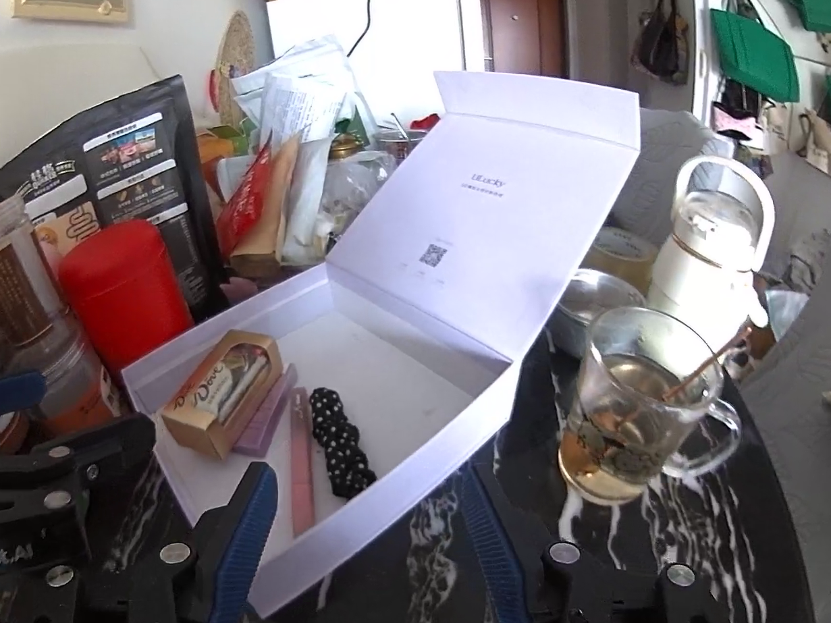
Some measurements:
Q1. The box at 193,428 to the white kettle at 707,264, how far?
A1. 401 millimetres.

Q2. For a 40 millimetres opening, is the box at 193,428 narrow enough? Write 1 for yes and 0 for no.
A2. 0

